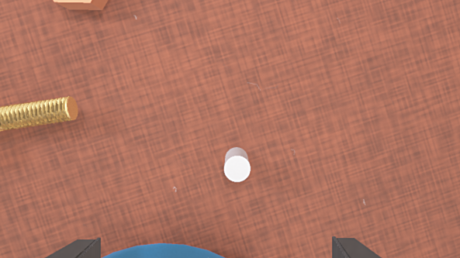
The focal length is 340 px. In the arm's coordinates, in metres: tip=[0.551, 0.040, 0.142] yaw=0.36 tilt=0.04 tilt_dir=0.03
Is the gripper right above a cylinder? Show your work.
Cylinder: pixel (236, 164)
Spot straight below the gripper: (223, 178)
Gap right in the picture ≈ 0.009 m
Gap up in the picture ≈ 0.017 m
Picture right, in the arm's axes = (cos(yaw), sin(yaw)) = (cos(0.36), sin(0.36)) = (0.936, 0.352)
Picture up, in the arm's axes = (-sin(yaw), cos(yaw)) = (-0.352, 0.936)
Move = gap right · picture right + gap up · picture up = 0.009 · (0.936, 0.352) + 0.017 · (-0.352, 0.936) = (0.002, 0.019) m
New position = tip + move = (0.551, 0.040) + (0.002, 0.019) = (0.553, 0.059) m
Distance to move = √(0.002² + 0.019²) = 0.019 m
Lined up (within 0.02 m)? 0.019 < 0.02, so yes
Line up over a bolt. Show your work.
Bolt: pixel (37, 113)
Spot straight below the gripper: (223, 178)
Gap right in the picture ≈ -0.114 m
Gap up in the picture ≈ 0.049 m
Picture right, in the arm's axes = (cos(yaw), sin(yaw)) = (cos(0.36), sin(0.36)) = (0.936, 0.352)
Picture up, in the arm's axes = (-sin(yaw), cos(yaw)) = (-0.352, 0.936)
Move = gap right · picture right + gap up · picture up = -0.114 · (0.936, 0.352) + 0.049 · (-0.352, 0.936) = (-0.124, 0.006) m
New position = tip + move = (0.551, 0.040) + (-0.124, 0.006) = (0.427, 0.046) m
Distance to move = √((-0.124)² + 0.006²) = 0.124 m
Already lined up (within 0.02 m)? 0.124 ≥ 0.02, so no
